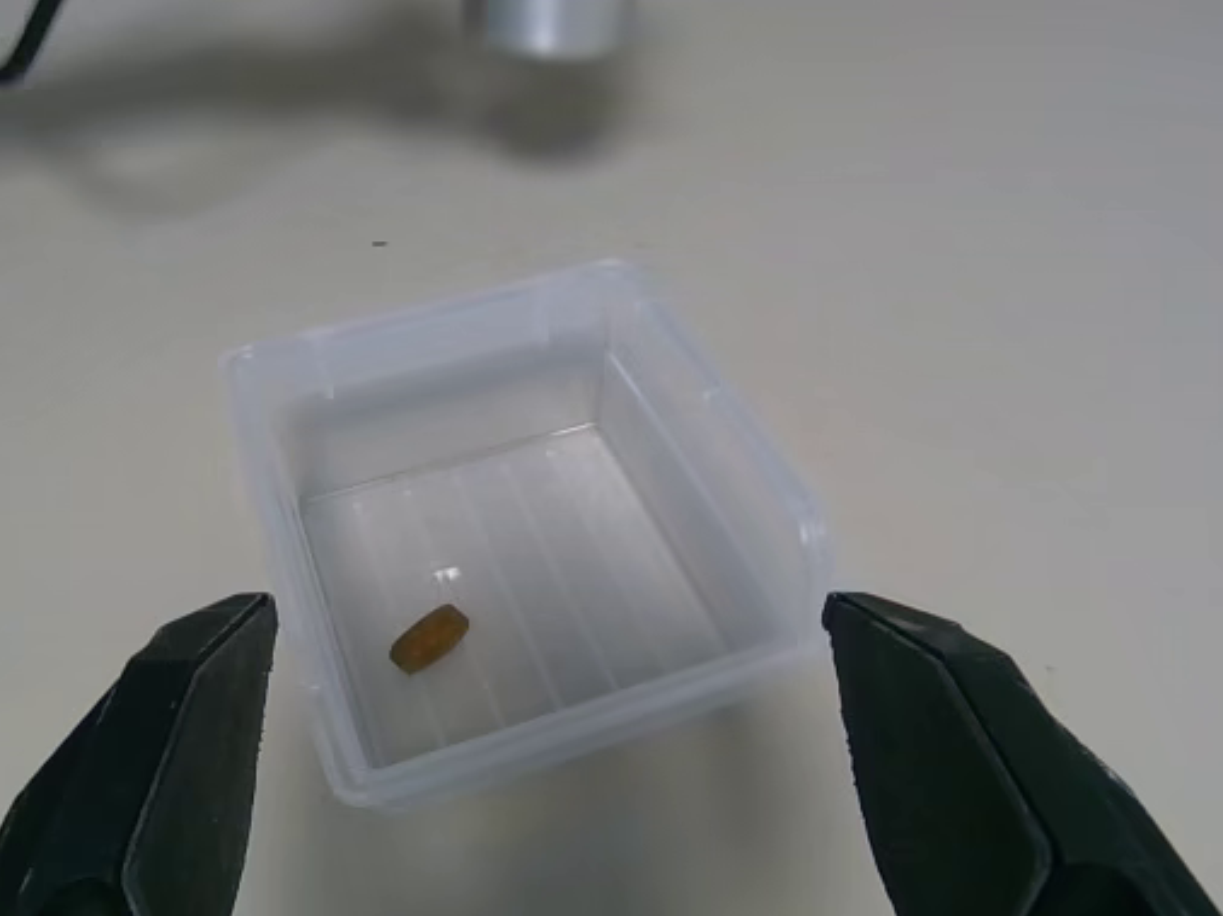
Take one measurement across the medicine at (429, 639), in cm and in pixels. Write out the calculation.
Actual span ≈ 1.8 cm
Edge pixels: (397, 667), (460, 614)
Apparent span = sqrt((460 - 397)^2 + (667 - 614)^2) = 82 px
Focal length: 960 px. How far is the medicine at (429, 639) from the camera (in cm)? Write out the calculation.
Depth = focal length * actual span / apparent span = 960 * 1.8 / 82 = 21.1 cm
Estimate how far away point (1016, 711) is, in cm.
9.0
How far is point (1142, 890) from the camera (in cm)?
7.2
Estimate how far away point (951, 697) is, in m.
0.094
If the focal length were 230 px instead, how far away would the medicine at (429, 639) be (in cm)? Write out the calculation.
Depth = focal length * actual span / apparent span = 230 * 1.8 / 82 = 5.0 cm
